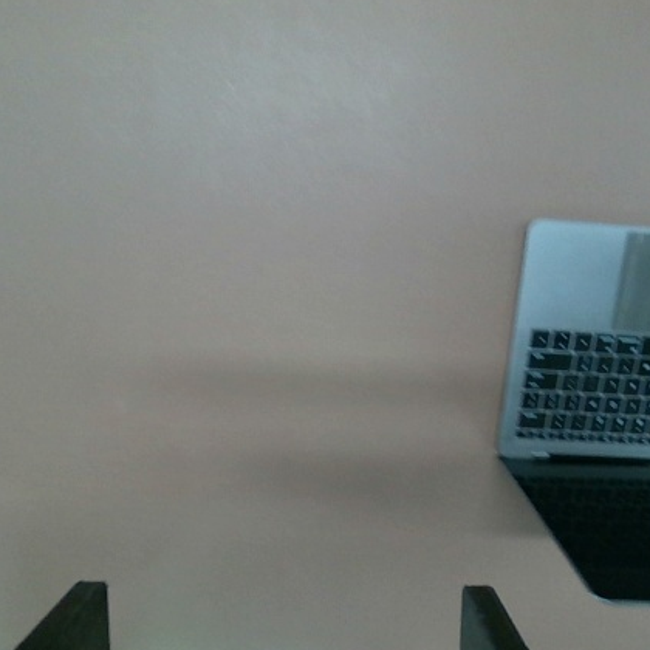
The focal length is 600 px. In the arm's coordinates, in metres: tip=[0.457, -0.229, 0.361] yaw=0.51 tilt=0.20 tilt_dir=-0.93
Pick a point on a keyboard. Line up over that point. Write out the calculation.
Keyboard: at (601, 387)
Spot straight below the gripper: (301, 325)
Gap right in the image ~ 0.263 m
Gap up in the image ~ -0.061 m
Image right, in the arm's axes = (cos(yaw), sin(yaw)) = (cos(0.51), sin(0.51)) = (0.873, 0.488)
Image up, in the arm's axes = (-sin(yaw), cos(yaw)) = (-0.488, 0.873)
Move = gap right * image right + gap up * image up = 0.263 * (0.873, 0.488) + (-0.061) * (-0.488, 0.873) = (0.259, 0.075) m
Goal = tip + move = (0.457, -0.229) + (0.259, 0.075) = (0.716, -0.154) m
Distance to move = sqrt(0.259**2 + 0.075**2) = 0.270 m
Lined up to begin with (within 0.02 m)? 0.270 >= 0.02, so no
